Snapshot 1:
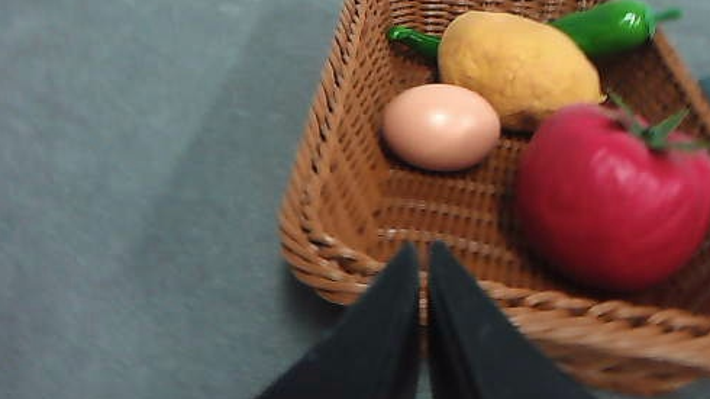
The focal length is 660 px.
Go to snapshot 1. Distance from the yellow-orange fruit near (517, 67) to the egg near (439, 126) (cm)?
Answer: I'd say 6.1 cm.
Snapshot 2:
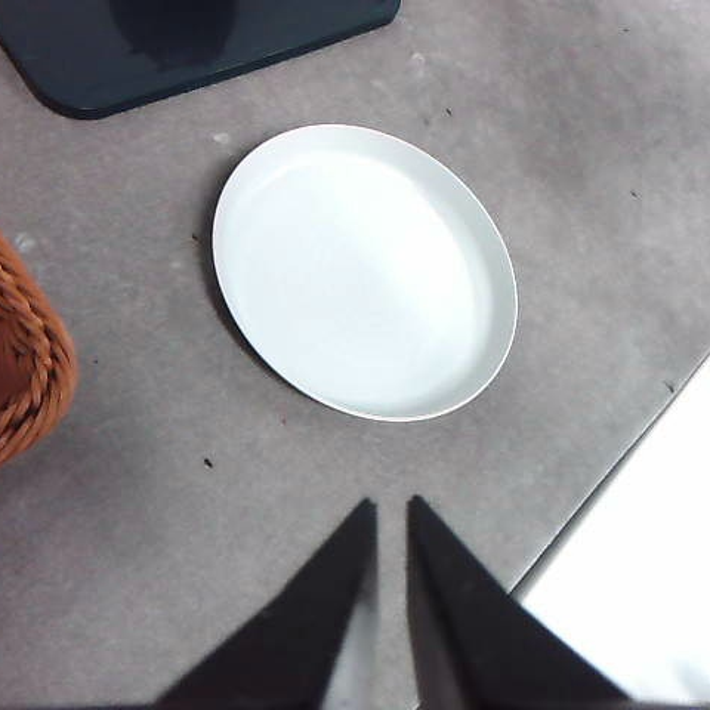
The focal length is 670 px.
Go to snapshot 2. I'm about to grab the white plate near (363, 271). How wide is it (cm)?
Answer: Somewhere near 18.8 cm.
